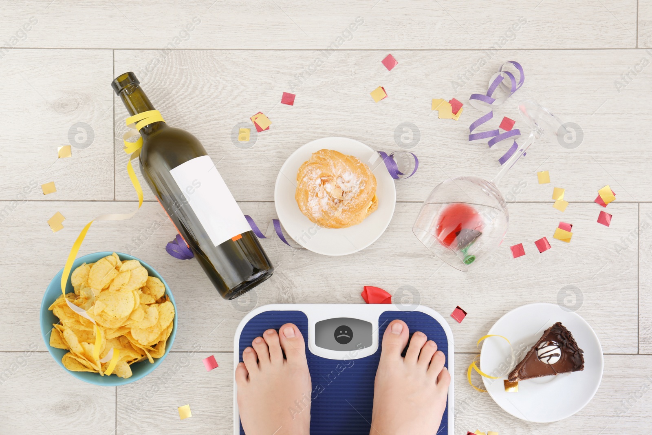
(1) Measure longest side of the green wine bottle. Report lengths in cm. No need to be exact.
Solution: 29
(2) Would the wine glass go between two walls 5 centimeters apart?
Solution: No
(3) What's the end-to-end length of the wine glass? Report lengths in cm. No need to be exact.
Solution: 22
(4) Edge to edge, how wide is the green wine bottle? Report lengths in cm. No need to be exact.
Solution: 7
